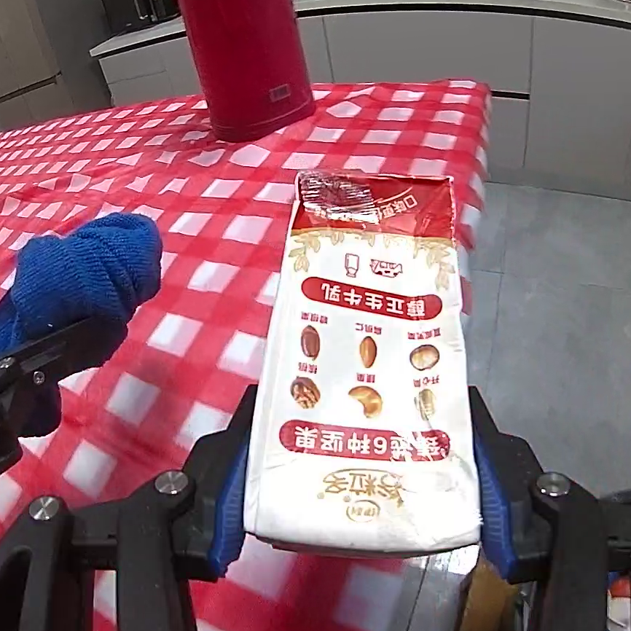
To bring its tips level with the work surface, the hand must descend 95 millimetres.
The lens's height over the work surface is 212 millimetres.
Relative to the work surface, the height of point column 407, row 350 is 124 millimetres.
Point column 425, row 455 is 121 millimetres above the work surface.
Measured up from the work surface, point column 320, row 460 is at 125 millimetres.
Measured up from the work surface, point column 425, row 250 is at 129 millimetres.
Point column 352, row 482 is 123 millimetres above the work surface.
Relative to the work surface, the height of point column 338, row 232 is 134 millimetres.
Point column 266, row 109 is 32 millimetres above the work surface.
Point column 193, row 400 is 0 millimetres above the work surface.
